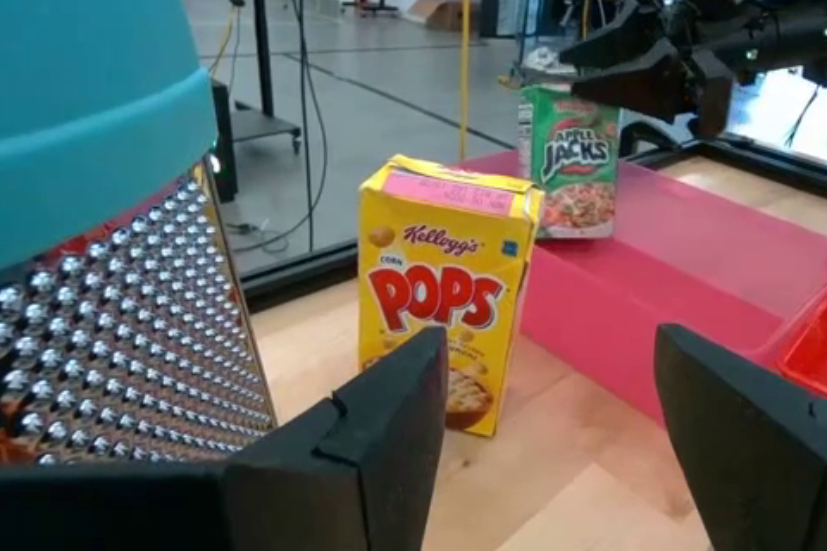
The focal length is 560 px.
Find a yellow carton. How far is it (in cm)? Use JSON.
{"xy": [450, 222], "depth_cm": 23.3}
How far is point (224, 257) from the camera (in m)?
0.118
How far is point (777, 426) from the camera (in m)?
0.066
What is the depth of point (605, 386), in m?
0.325
